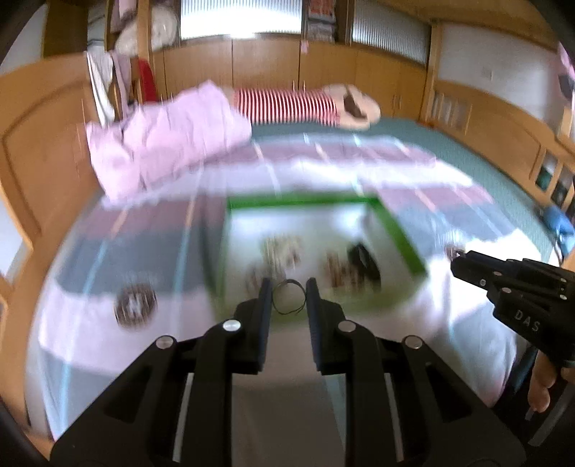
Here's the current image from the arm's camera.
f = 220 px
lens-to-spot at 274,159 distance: 656 millimetres.
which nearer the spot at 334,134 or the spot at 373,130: The spot at 334,134.
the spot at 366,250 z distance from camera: 359 millimetres.
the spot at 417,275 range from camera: 281 millimetres.
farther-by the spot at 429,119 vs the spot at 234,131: 688 millimetres.
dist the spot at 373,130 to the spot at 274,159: 667 millimetres.
